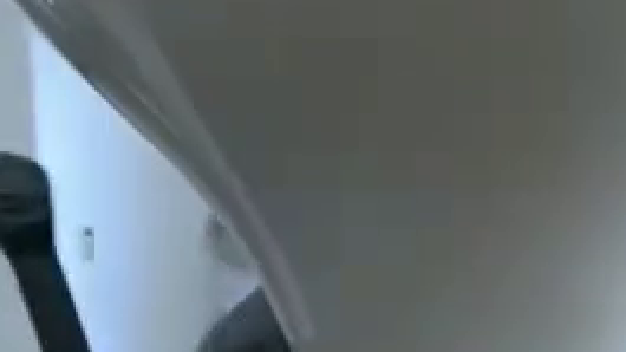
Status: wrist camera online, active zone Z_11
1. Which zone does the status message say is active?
Z_11
2. How far away does pixel x=1, y=339 sit from the point where this was shot (meters)?
2.70 m
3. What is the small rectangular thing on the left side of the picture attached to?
The pale wall
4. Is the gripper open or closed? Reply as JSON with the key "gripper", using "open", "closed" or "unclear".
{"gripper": "unclear"}
5. Does the gap between the lens and the point @ x=473, y=81 exceed 0.025 m?
Yes
6. Quick check: how far is pixel x=452, y=204 from the point @ x=473, y=81 (meters)?
0.01 m
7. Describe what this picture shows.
A large, blurry grey surface with a curved, lighter rim fills most of the view, with a pale wall and a dark object visible at the left.
8. what's the real distance pixel x=376, y=270 to pixel x=154, y=263
In meters, please.
3.01 m
